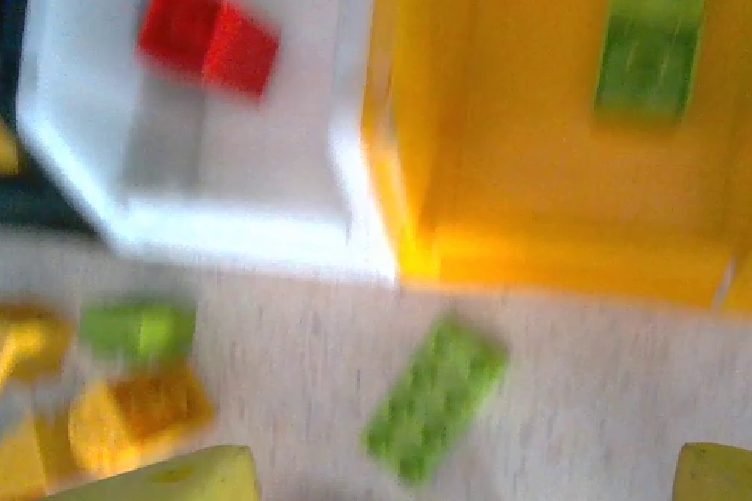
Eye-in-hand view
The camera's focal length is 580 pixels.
If you cut out the lime green brick at (431, 406) and the yellow brick at (26, 339) and pasted them in a row reversing their left-to-right order, which would be leftmost, the lime green brick at (431, 406) or the yellow brick at (26, 339)?
The lime green brick.
After mirroring the image left-to-right, is the yellow brick at (26, 339) on the left or right side?
Right.
